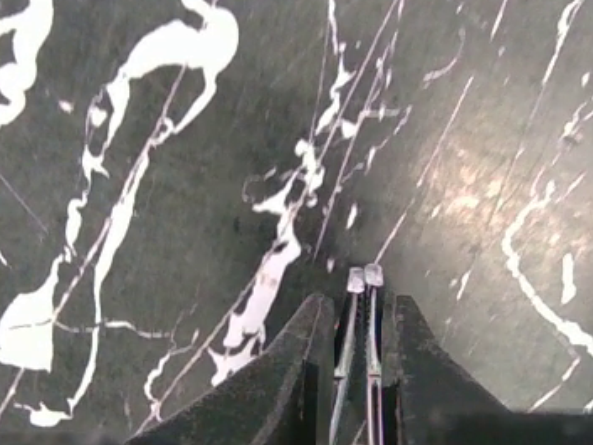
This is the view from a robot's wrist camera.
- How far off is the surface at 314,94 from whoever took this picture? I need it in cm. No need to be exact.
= 16
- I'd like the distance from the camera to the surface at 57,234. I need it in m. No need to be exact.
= 0.17
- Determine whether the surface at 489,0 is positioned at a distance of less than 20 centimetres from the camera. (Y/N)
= Y
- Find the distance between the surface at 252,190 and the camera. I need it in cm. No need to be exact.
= 17
